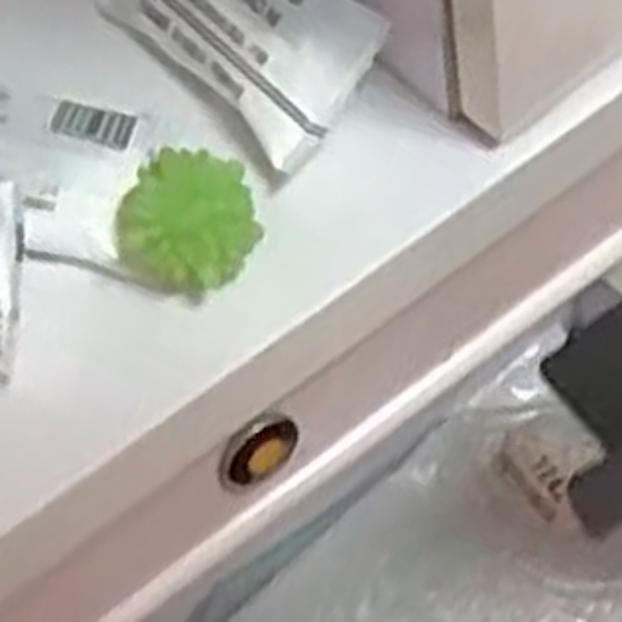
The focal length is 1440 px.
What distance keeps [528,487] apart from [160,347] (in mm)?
204

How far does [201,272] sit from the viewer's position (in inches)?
14.26

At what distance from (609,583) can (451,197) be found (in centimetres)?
18.6

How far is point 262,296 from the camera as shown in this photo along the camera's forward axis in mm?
395

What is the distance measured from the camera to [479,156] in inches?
15.32

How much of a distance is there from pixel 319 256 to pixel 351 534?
0.175 meters

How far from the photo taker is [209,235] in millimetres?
355

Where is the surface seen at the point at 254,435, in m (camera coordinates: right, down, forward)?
(-0.015, 0.034, 0.398)

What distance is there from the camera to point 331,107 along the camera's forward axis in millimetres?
387

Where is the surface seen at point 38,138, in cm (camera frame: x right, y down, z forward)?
(-7.0, -4.4, 38.7)

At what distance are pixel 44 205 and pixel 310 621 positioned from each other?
8.32 inches

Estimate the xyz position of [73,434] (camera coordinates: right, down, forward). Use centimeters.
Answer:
(-6.3, 3.3, 39.1)

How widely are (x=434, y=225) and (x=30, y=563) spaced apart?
0.137 metres

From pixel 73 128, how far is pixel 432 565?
0.717 feet

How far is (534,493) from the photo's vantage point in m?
0.544

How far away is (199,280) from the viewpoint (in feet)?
1.194

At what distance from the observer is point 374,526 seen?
1.762ft

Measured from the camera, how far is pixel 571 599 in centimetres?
50.6
